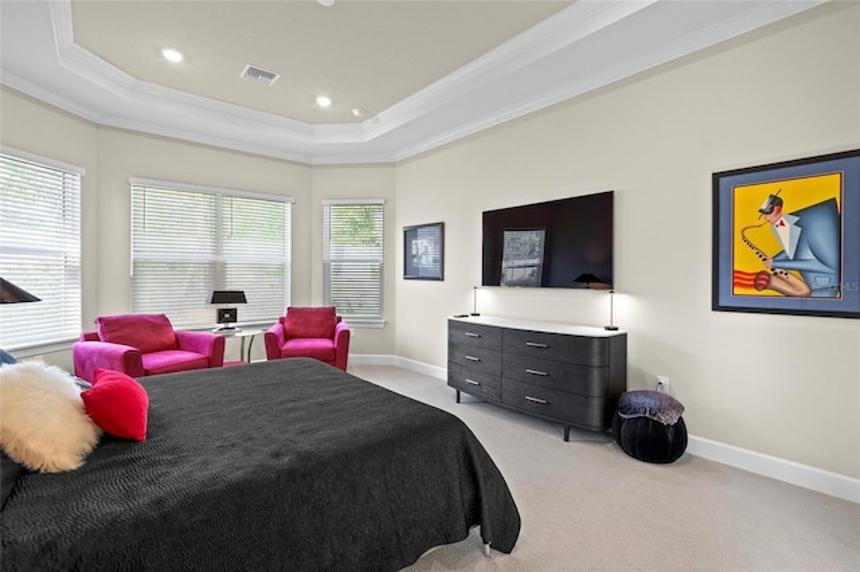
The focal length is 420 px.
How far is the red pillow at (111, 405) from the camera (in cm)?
162.2
